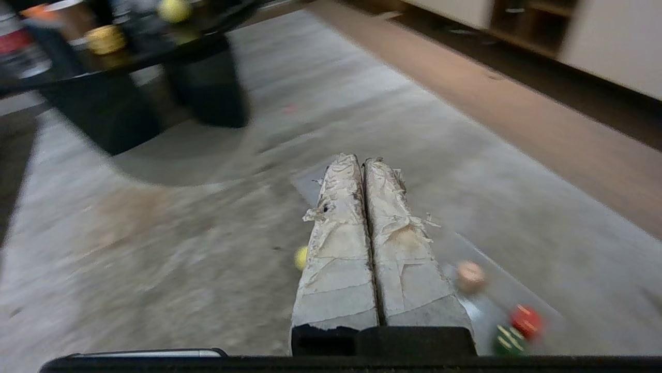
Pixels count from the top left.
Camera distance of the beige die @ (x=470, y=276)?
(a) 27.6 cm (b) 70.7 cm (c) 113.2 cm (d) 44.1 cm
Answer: (b)
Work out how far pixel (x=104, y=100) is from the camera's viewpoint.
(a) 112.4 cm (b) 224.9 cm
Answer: (a)
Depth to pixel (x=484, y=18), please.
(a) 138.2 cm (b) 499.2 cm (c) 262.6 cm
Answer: (a)
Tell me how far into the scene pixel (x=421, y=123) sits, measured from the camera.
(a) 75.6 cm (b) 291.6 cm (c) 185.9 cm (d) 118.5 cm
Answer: (d)
